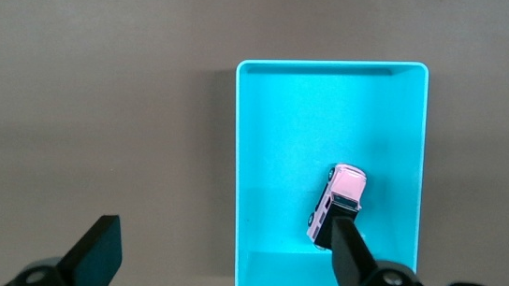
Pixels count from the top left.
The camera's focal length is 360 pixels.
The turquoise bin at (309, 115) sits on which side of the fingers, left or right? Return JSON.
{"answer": "right"}
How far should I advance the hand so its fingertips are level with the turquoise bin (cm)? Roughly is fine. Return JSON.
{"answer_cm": 40}
